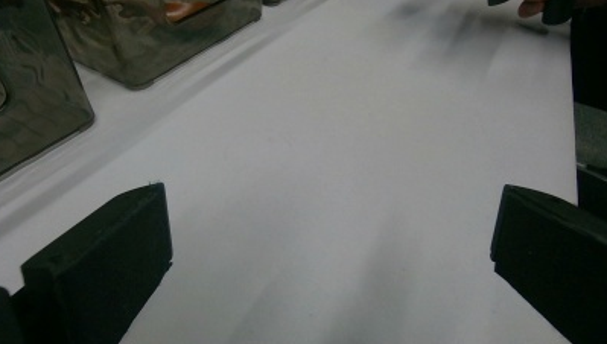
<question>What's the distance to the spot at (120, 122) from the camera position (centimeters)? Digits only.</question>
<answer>20</answer>
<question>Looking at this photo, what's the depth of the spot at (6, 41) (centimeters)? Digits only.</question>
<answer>14</answer>
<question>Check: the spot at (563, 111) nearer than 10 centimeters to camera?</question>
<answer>no</answer>
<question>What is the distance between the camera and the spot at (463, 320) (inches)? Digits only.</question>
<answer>5</answer>
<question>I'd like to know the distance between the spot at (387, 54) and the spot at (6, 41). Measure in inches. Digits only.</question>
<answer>10</answer>
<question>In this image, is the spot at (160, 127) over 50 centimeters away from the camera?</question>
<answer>no</answer>
